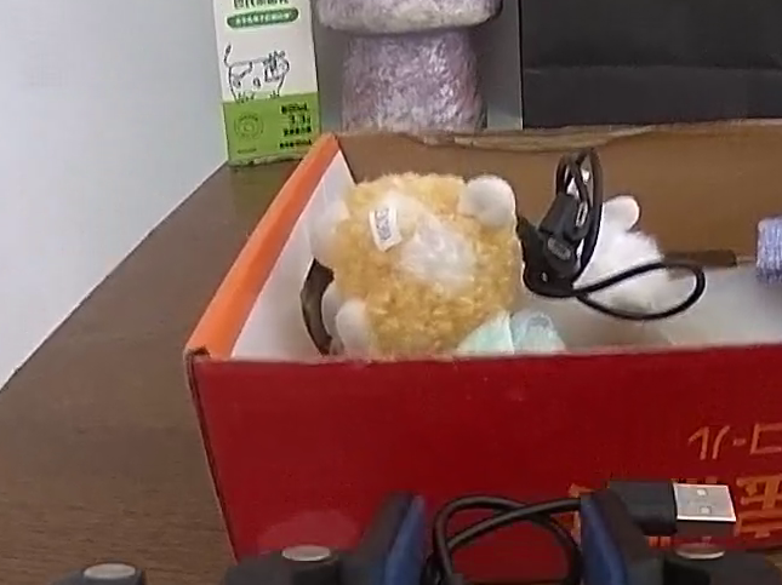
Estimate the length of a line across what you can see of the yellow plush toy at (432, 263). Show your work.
Actual span ≈ 5.4 cm
Edges: (328, 268), (520, 260)
Apparent span = √((520 − 328)² + (268 − 260)²) = 192 px
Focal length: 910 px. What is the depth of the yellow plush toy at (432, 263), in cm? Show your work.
Depth = focal length × actual span / apparent span = 910 × 5.4 / 192 = 25.6 cm
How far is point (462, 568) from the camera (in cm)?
22.9
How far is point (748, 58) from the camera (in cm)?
61.1
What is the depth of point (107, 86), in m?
0.739
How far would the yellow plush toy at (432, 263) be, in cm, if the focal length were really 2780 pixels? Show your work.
Depth = focal length × actual span / apparent span = 2780 × 5.4 / 192 = 78.2 cm
